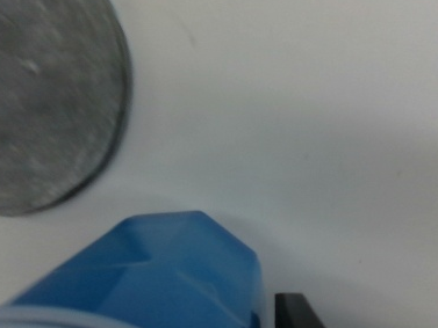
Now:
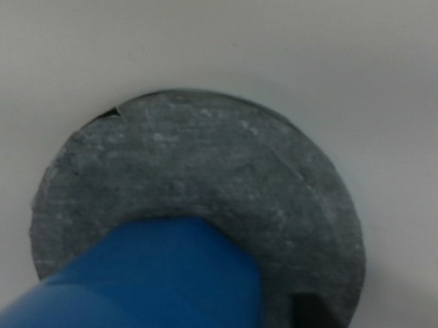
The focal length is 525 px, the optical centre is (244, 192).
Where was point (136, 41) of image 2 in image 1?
out of view
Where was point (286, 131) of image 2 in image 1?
out of view
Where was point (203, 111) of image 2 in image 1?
out of view
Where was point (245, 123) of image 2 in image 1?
out of view
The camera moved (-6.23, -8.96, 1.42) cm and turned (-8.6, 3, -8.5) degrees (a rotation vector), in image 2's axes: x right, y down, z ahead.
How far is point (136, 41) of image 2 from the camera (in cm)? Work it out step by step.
Same point in image 1: out of view, so can't triangulate
Depth by eye ≈ 13.0 cm
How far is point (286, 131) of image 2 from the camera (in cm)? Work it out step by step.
Same point in image 1: out of view, so can't triangulate
Depth by eye ≈ 12.8 cm
